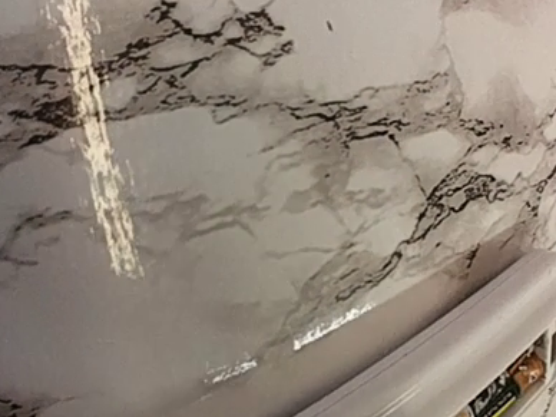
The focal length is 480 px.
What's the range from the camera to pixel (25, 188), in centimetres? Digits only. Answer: 7.5
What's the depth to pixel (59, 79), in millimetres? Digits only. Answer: 75
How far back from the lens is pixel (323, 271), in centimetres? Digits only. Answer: 10.6
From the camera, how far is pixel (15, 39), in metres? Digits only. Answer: 0.071
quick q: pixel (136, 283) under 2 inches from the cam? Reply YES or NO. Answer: NO
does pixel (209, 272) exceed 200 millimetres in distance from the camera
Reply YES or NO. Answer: NO
